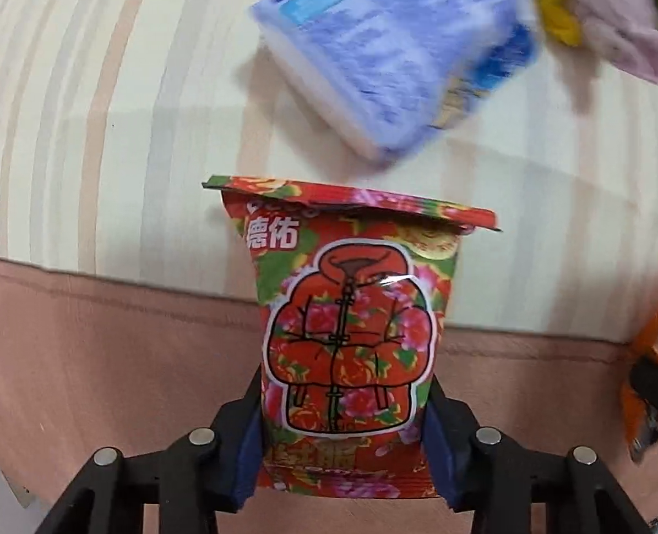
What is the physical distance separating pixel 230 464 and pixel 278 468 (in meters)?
0.034

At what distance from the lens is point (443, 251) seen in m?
0.095

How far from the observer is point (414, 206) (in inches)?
3.53

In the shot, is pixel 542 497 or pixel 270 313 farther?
pixel 270 313

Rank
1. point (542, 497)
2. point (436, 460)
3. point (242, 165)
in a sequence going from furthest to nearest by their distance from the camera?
point (242, 165), point (436, 460), point (542, 497)

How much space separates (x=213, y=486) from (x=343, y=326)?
0.056 metres

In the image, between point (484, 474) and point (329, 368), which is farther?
point (329, 368)

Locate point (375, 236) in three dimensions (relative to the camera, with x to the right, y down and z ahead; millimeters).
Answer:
(13, -9, 95)

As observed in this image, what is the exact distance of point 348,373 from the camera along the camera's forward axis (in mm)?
95

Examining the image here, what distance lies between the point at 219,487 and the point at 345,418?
0.045 metres

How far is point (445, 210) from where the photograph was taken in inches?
3.50

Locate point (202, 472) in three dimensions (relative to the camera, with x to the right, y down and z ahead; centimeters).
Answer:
(-3.1, 4.8, 6.6)

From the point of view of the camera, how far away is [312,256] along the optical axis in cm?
9.5

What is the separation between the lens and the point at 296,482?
0.320 ft

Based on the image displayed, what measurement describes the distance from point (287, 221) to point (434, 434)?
0.241 feet

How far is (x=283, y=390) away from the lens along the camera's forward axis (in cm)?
9.5

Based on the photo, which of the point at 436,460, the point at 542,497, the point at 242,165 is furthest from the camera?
the point at 242,165

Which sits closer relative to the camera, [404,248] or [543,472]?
[543,472]

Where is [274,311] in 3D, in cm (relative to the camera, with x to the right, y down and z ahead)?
(-1.6, 1.3, 9.6)

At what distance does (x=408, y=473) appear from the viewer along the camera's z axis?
0.316ft

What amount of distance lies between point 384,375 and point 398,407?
0.012 meters

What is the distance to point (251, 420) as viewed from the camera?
8.8 centimetres
